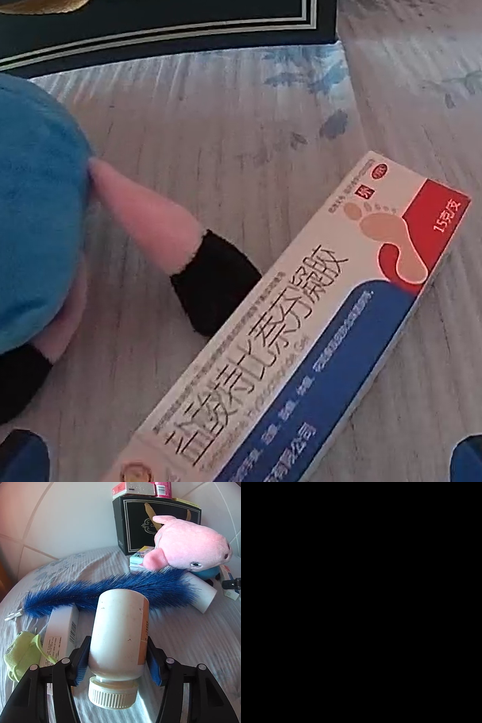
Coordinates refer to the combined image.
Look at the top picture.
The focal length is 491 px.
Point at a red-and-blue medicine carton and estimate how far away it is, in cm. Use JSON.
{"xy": [287, 371], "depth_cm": 11.9}
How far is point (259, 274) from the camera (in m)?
0.148
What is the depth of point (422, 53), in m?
0.232
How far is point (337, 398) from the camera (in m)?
0.114
